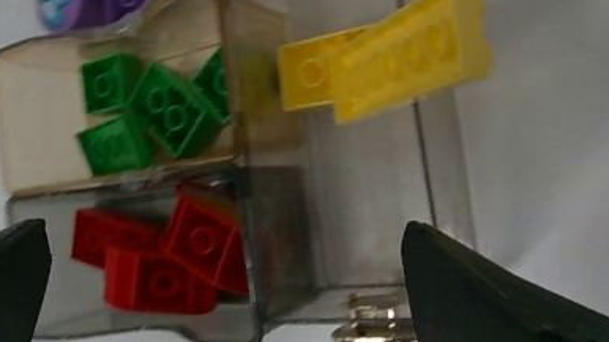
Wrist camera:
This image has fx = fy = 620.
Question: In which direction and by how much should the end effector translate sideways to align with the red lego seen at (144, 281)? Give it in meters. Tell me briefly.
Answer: It comes to 0.048 m to the left.

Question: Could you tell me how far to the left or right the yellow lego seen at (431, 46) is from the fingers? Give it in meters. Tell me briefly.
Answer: Roughly 0.066 m to the right.

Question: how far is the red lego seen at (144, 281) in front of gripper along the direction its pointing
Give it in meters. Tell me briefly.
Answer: That'd be 0.077 m.

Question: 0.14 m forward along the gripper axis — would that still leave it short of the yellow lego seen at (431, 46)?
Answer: No.

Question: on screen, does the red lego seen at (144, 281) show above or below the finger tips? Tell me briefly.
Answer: In the shot, the red lego seen at (144, 281) is below the finger tips.

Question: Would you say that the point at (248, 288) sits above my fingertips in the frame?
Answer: No.

